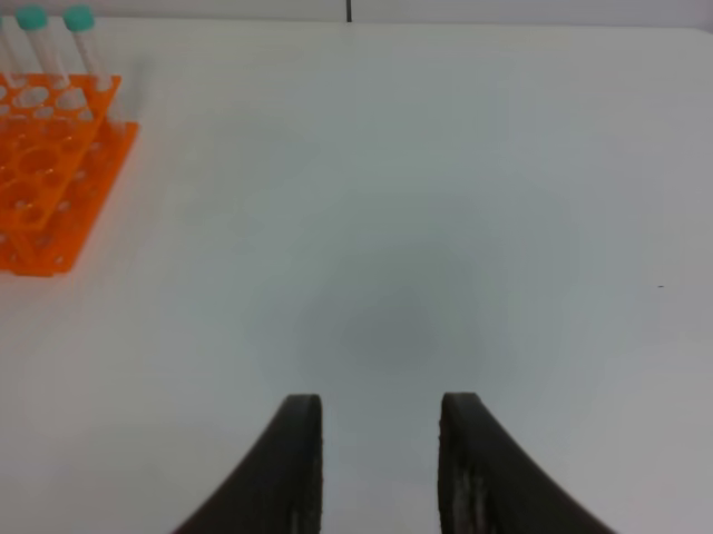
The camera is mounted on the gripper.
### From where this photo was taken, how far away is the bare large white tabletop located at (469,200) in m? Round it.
0.48 m

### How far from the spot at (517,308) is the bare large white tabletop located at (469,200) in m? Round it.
0.10 m

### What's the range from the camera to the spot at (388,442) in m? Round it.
0.36 m

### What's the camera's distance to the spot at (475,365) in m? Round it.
0.39 m

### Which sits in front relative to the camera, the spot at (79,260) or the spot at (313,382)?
the spot at (313,382)

